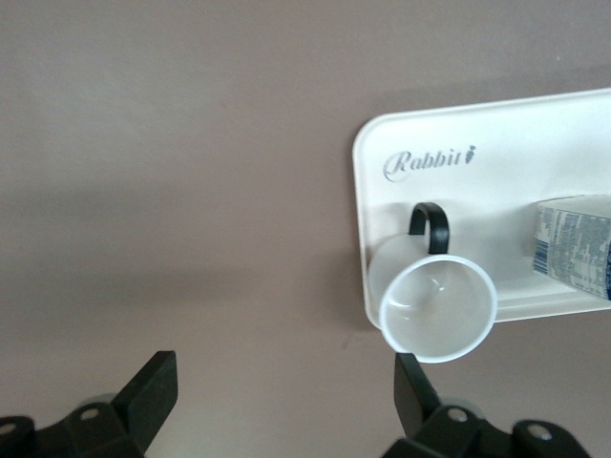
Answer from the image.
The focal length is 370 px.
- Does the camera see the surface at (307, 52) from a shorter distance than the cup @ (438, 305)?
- yes
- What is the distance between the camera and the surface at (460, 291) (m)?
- 0.349 m
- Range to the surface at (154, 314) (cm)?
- 38.7 cm
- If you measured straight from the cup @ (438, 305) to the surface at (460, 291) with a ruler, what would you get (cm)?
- 3.4 cm
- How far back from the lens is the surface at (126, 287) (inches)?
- 14.9 in
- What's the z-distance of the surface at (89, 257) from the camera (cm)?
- 36.9 cm
